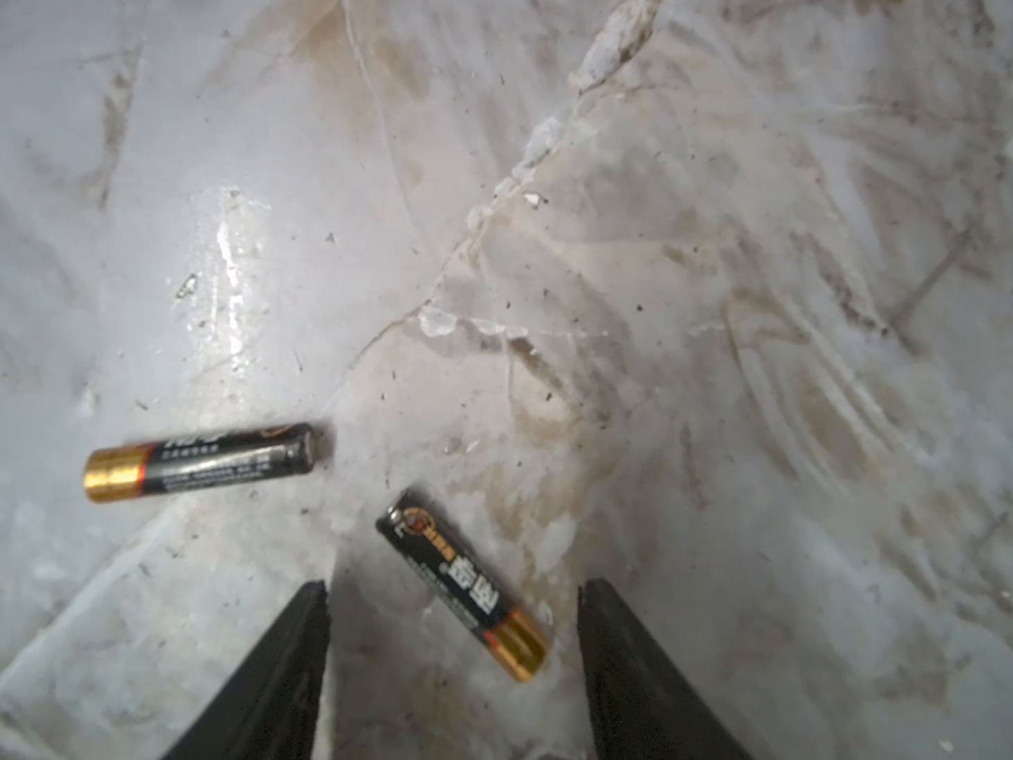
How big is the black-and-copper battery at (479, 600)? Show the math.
Real size: about 4.3 cm
Opposite edges: (393, 506), (540, 666)
Size in the image = sqrt((540 - 393)^2 + (666 - 506)^2) = 217 px
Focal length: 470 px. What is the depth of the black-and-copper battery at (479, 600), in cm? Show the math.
Distance from the camera = focal length * real size / size in the image = 470 * 4.3 / 217 = 9.3 cm
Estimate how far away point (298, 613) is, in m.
0.08
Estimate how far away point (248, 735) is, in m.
0.06
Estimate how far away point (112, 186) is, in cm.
10.5
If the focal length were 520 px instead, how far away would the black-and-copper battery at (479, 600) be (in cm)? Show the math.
Distance from the camera = focal length * real size / size in the image = 520 * 4.3 / 217 = 10.3 cm
